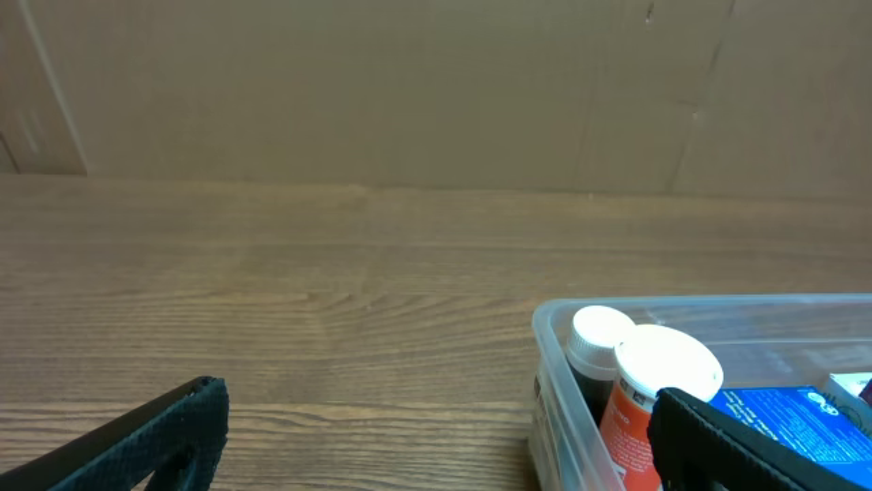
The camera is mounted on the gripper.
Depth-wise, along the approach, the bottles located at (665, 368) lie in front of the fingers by 4.4 cm.
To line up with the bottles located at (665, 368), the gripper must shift right.
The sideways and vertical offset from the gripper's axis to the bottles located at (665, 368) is 7.7 cm to the right and 2.9 cm down.
